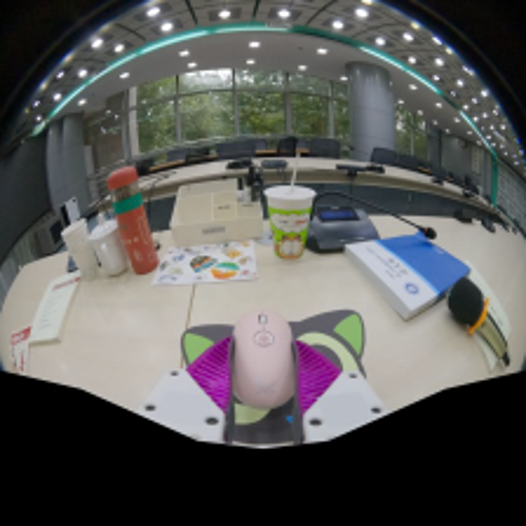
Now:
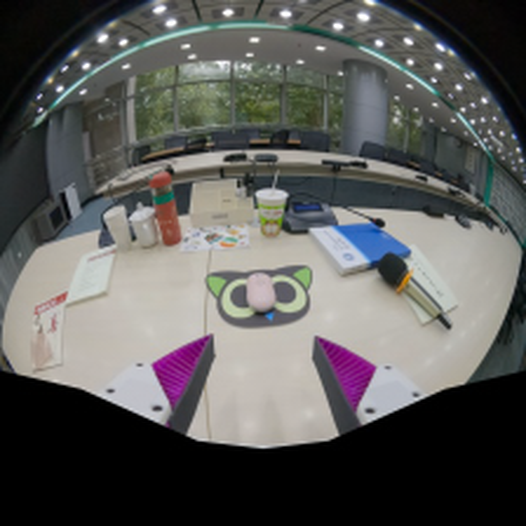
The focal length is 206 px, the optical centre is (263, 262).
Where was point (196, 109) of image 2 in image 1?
[200, 123]
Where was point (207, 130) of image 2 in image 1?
[212, 142]
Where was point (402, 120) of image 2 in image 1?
[406, 127]
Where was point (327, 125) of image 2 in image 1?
[334, 134]
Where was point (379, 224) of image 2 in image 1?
[429, 235]
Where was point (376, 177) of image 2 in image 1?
[393, 182]
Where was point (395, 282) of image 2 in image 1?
[470, 321]
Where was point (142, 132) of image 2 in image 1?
[146, 147]
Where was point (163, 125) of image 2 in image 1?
[168, 140]
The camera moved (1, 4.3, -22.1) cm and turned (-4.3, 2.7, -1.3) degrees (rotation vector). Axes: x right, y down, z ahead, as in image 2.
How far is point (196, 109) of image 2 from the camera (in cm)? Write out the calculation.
Same point in image 1: (200, 123)
Lens distortion: too large to triangulate
Depth by eye ≈ 374.5 cm
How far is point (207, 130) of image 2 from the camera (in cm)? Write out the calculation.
Same point in image 1: (212, 142)
Lens distortion: too large to triangulate
Depth by eye ≈ 417.3 cm
